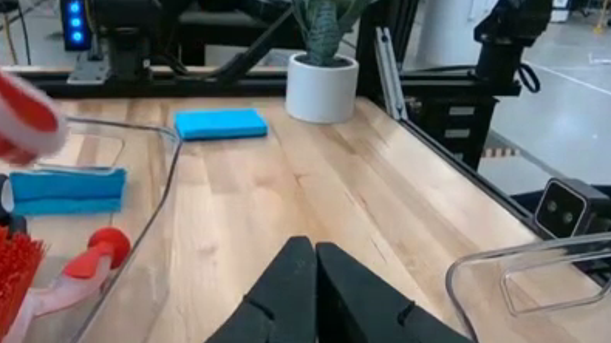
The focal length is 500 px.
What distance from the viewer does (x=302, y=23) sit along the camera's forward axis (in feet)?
2.28

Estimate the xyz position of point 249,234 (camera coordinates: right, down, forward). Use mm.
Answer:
(-49, 54, 431)

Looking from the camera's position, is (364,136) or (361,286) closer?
(361,286)

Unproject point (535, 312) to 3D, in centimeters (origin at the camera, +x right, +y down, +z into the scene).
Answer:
(16.0, 9.9, 35.9)

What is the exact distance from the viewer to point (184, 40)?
106.9 centimetres

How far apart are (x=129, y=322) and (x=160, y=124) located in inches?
14.60

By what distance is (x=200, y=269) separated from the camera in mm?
382

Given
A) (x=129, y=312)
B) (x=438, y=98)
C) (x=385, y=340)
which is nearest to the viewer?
(x=385, y=340)

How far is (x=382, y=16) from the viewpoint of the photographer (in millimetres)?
821

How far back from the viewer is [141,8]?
655mm

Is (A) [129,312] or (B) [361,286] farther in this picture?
(A) [129,312]

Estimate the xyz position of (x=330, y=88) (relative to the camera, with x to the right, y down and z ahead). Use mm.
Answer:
(33, -113, 695)

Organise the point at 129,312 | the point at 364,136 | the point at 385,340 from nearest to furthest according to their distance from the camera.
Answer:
1. the point at 385,340
2. the point at 129,312
3. the point at 364,136

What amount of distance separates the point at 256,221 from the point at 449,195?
0.21 m

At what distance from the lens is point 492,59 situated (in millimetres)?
893

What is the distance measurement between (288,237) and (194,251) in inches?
3.30

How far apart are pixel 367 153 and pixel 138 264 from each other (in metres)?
0.32

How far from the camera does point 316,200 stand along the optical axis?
0.50 meters

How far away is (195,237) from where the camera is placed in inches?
16.60

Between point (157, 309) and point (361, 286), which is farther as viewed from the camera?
point (157, 309)

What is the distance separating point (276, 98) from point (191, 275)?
45.8 cm

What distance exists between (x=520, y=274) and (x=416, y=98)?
1.787 ft

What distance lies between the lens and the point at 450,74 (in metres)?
0.93
